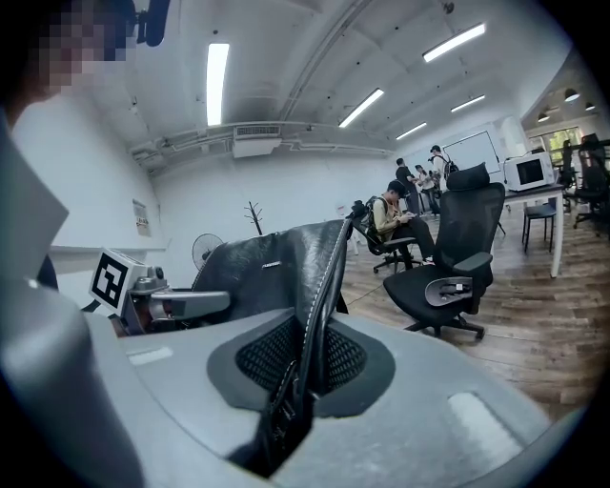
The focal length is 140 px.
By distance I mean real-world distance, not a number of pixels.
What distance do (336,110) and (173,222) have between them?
14.019 ft

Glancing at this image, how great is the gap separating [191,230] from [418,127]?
6389mm

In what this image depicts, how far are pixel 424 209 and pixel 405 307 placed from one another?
184.37 inches

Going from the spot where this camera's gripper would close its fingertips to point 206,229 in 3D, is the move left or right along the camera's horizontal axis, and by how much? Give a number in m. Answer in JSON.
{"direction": "left", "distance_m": 1.930}

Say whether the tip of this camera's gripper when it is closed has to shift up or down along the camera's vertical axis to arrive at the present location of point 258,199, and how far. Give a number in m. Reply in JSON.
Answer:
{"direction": "up", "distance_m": 0.890}

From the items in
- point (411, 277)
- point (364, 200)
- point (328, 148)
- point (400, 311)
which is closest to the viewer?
point (411, 277)

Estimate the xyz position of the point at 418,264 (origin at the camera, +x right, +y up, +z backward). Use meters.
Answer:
(1.427, -0.317, -1.541)

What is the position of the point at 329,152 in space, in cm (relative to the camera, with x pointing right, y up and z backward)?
(64.3, 247.1, -366.6)

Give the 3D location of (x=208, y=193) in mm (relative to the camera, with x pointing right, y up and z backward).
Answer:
(-1945, 904, -2457)

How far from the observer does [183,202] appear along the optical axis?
225.7 centimetres

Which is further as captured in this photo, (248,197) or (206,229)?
(248,197)

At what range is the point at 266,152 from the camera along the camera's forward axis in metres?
2.768

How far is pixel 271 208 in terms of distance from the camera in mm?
2978

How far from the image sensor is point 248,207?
2.783 m

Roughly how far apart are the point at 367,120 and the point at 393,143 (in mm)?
1662

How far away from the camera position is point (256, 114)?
7.108 ft

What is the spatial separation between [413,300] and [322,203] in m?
3.145

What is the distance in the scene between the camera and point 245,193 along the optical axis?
275.5 cm

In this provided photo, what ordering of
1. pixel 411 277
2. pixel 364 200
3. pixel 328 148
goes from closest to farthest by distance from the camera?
pixel 411 277, pixel 328 148, pixel 364 200

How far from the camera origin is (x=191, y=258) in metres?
2.320

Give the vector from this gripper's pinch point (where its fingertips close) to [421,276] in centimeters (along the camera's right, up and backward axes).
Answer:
(74.3, -18.6, -65.3)

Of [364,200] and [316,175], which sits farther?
[364,200]

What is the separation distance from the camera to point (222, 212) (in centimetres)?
258.0

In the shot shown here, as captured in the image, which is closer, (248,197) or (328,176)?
(248,197)

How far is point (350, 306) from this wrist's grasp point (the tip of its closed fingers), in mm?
1531

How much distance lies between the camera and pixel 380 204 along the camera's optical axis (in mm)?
1439

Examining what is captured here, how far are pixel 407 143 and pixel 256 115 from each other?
16.142ft
